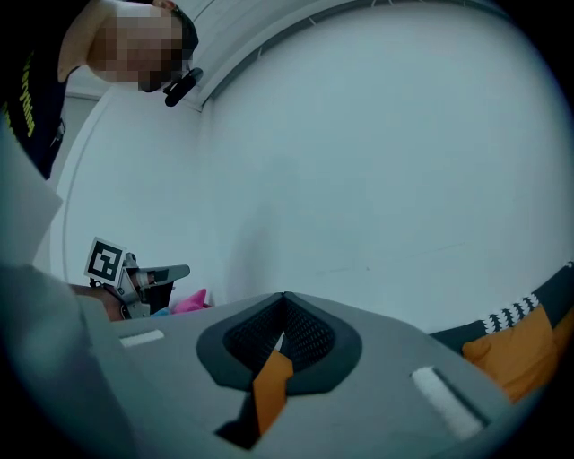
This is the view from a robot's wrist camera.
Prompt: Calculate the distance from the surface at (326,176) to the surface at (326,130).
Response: 23.3cm.

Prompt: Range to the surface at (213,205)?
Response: 95.0cm.

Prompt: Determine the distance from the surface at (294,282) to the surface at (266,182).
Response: 51.2cm.

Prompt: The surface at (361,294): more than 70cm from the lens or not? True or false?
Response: False.

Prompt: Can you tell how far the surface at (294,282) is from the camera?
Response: 56.0cm.

